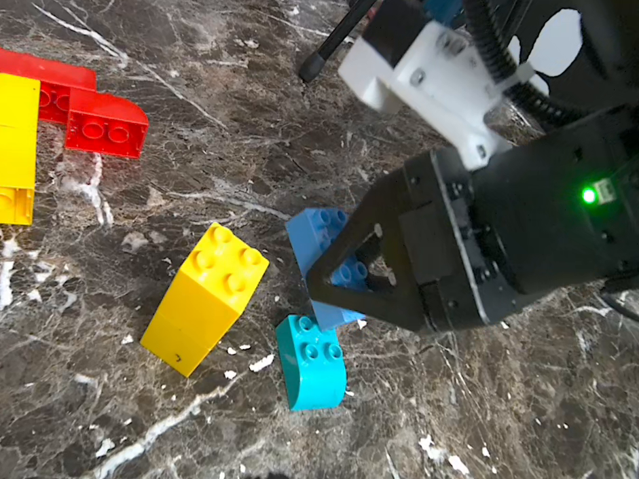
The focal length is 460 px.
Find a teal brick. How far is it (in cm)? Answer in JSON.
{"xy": [309, 363], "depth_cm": 25.8}
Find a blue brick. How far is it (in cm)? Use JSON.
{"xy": [315, 235], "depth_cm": 26.0}
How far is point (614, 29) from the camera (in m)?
0.12
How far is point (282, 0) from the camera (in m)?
0.53
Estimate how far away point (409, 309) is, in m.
0.20
